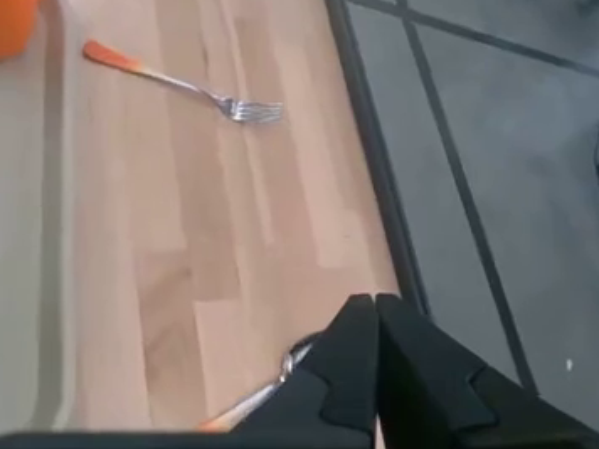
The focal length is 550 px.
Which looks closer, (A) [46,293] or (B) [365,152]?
(A) [46,293]

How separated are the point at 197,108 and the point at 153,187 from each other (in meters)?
0.109

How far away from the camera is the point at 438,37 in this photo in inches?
96.02

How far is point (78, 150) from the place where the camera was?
0.479 metres

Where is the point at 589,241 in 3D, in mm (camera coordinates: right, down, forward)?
(1342, 79, 2490)

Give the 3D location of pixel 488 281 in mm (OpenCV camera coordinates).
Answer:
(702, 213, 2008)

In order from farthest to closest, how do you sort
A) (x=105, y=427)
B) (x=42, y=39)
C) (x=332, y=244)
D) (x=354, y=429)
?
(x=332, y=244) → (x=42, y=39) → (x=105, y=427) → (x=354, y=429)

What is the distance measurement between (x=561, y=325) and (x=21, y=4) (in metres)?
2.208

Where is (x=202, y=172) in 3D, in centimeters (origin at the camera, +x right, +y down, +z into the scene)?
(-9.4, -5.0, 53.6)

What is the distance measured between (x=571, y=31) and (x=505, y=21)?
684mm

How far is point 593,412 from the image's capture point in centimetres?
204.3

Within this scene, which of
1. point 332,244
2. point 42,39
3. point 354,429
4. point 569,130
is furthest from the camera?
point 569,130

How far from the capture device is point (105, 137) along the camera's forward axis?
49.7cm

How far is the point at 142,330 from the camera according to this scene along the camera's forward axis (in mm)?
445

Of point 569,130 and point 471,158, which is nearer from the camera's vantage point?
point 471,158

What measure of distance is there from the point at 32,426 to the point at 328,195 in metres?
0.363

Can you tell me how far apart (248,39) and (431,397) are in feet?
2.052

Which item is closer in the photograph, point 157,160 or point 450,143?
point 157,160

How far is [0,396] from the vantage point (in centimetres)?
37.3

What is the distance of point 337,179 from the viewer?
628 millimetres

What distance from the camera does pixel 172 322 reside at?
46.1cm

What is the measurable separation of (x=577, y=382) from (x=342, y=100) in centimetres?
187.8

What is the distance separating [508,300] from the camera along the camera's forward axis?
80.11 inches
